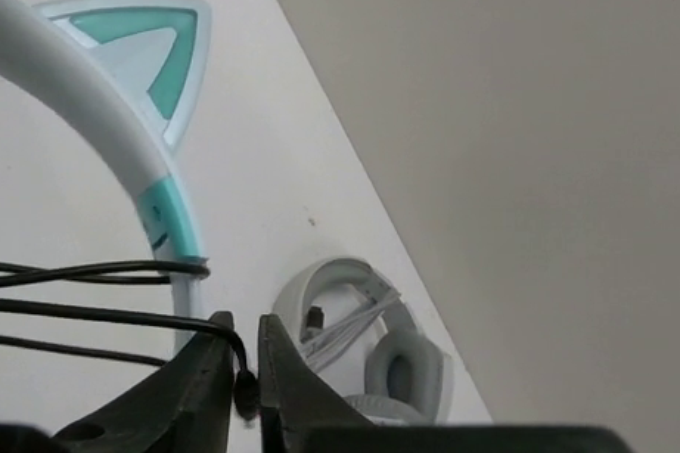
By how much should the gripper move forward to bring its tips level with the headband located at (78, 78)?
43 millimeters
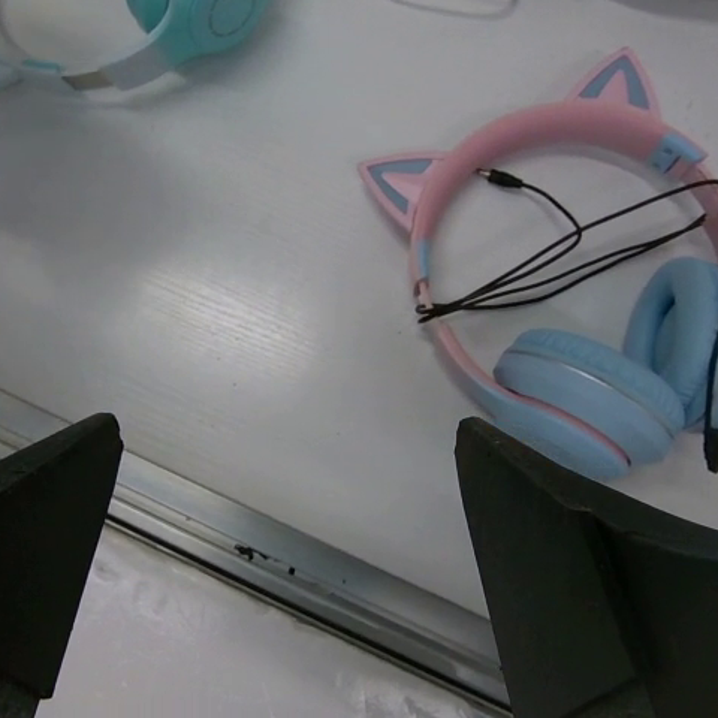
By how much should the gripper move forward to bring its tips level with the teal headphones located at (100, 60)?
267 millimeters
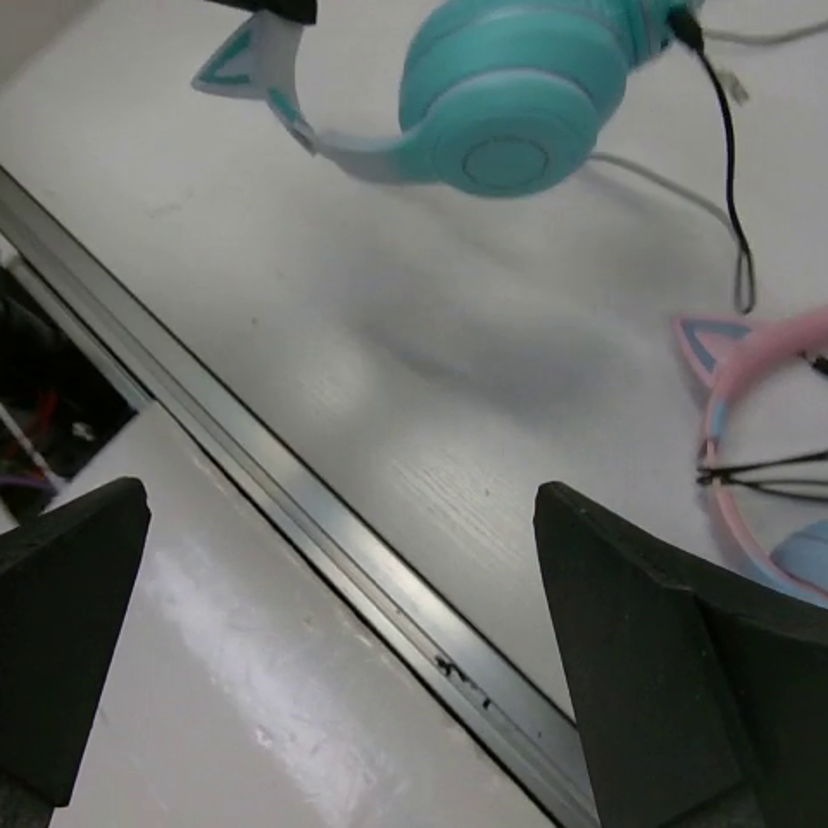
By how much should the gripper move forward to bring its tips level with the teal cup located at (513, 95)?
159 millimeters
